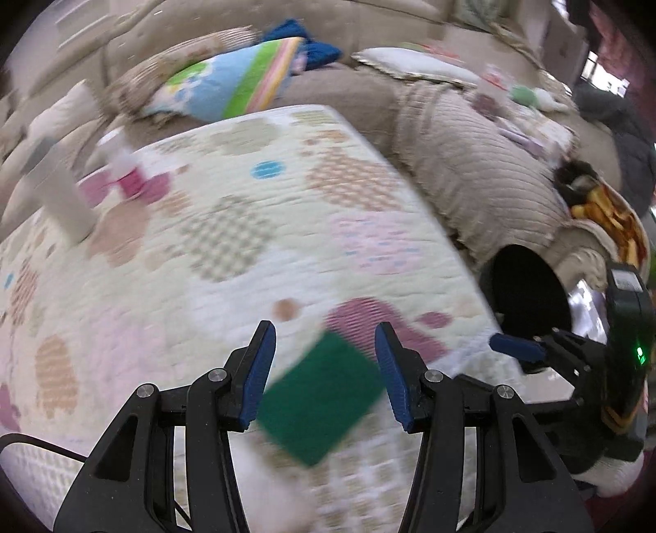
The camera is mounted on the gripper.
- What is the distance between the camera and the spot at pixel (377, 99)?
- 88.4 cm.
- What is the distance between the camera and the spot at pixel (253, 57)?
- 67.2 cm.
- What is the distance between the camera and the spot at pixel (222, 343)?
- 20.2 cm.
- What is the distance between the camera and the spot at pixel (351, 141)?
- 37.5 cm.
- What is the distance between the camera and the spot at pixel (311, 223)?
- 27.7 cm.
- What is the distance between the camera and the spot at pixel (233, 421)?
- 6.3 cm.
